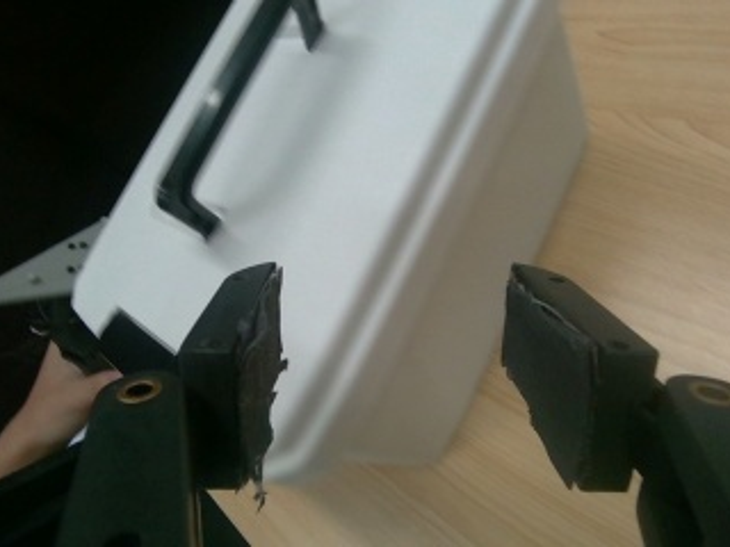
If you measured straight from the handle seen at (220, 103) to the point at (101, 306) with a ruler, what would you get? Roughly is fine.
5 inches
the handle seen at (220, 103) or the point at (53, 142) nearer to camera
The handle seen at (220, 103)
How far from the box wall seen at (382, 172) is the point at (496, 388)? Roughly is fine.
6 inches
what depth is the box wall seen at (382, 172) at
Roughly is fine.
7 inches
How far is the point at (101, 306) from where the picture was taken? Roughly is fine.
10 inches
